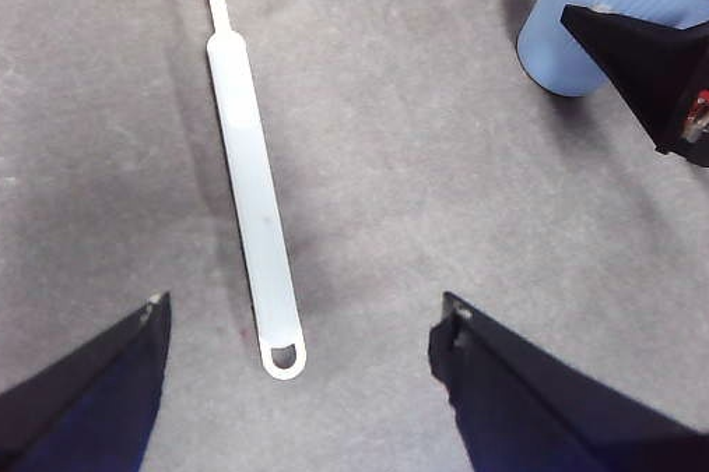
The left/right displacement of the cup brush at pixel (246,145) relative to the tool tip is 1 inch left.
